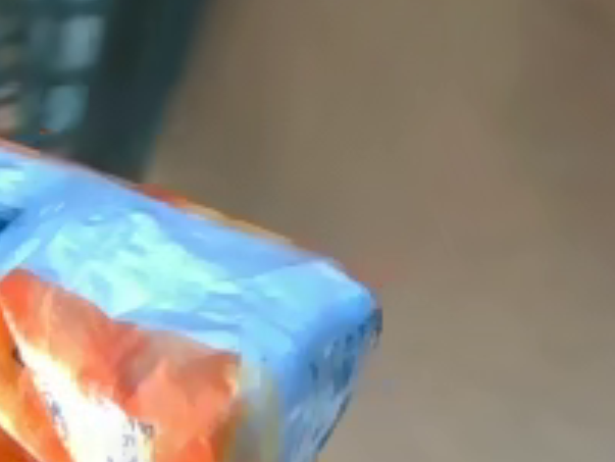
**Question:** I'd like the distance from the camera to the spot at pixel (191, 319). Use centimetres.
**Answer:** 7.7

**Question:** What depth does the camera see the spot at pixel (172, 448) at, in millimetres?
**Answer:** 70

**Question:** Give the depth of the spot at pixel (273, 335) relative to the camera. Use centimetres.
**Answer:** 7.7

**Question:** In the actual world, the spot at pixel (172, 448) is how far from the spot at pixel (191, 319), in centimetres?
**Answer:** 1.1

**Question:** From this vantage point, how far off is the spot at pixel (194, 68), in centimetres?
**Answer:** 44.0

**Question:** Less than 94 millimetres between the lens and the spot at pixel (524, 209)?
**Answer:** no

